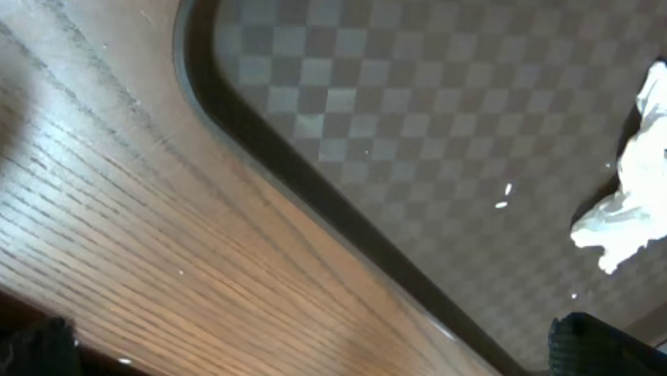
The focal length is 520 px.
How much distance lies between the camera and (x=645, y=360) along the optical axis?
0.074 metres

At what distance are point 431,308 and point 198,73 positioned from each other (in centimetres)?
20.1

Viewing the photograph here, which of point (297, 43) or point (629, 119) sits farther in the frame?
point (629, 119)

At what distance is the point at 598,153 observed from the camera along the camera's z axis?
0.280 meters

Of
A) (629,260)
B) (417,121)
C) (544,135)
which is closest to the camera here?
(417,121)

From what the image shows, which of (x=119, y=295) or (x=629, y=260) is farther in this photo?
(x=629, y=260)

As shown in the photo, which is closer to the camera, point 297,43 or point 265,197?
point 297,43

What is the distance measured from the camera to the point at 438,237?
28.6 cm

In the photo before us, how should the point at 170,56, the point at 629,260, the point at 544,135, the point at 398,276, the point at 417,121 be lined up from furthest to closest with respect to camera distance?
1. the point at 629,260
2. the point at 398,276
3. the point at 544,135
4. the point at 417,121
5. the point at 170,56

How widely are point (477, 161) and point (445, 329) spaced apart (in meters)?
0.121

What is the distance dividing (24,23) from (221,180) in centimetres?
9.7

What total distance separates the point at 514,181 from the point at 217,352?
190mm

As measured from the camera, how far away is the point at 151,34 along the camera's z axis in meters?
0.181

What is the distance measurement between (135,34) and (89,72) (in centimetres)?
2.3

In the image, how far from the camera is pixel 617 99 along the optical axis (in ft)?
0.854

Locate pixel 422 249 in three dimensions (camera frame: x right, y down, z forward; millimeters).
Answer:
(48, 34, 288)

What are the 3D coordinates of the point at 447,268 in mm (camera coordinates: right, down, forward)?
(65, 46, 304)

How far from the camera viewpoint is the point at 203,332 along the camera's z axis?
284 millimetres

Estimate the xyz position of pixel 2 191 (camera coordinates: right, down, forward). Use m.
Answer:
(-0.135, 0.001, 0.202)

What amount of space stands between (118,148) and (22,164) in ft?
0.122

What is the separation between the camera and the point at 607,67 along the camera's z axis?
0.810 feet

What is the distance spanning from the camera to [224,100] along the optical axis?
0.657 ft

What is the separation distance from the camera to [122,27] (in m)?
0.177
